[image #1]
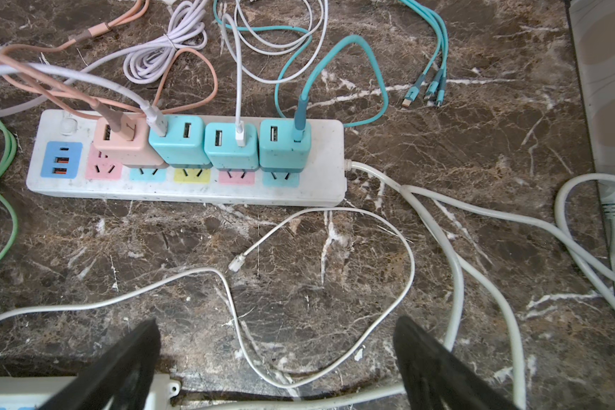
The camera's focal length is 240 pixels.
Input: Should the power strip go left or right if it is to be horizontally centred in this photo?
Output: Right.
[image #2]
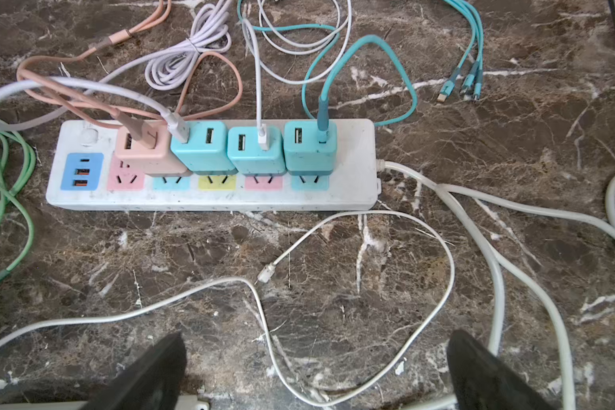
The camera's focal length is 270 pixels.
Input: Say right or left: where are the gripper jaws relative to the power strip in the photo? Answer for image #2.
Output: Right.
